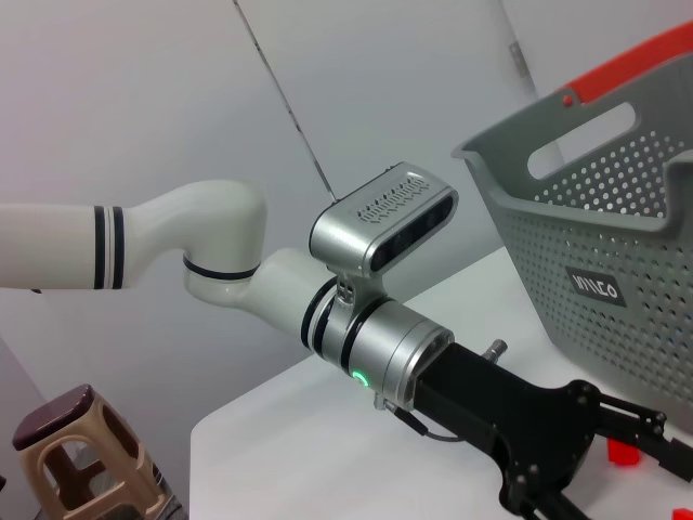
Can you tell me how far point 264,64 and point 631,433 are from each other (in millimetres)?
597

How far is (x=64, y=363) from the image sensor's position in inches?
94.86

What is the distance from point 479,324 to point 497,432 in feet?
1.027

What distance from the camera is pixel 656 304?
1.183 ft

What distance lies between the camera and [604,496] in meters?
0.398

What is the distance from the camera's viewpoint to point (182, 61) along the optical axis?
30.71 inches

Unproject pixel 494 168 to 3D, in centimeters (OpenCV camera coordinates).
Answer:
(12.0, -8.2, 55.9)

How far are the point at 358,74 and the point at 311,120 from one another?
3.23 inches

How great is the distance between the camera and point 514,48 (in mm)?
832

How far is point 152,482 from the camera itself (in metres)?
2.139

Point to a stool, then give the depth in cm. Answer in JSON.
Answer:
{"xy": [80, 455], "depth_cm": 224.2}

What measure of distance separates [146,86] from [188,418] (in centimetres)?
44.4

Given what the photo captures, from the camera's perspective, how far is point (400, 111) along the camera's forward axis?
0.837m

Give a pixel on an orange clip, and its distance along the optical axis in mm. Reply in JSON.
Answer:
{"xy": [623, 453], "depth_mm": 412}

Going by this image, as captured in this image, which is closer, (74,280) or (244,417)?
(74,280)

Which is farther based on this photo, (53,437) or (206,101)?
(53,437)

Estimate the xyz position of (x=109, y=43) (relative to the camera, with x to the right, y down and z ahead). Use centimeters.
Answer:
(-27.9, -25.4, 76.3)

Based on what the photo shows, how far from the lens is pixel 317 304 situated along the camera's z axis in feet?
1.508

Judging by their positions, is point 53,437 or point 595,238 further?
point 53,437
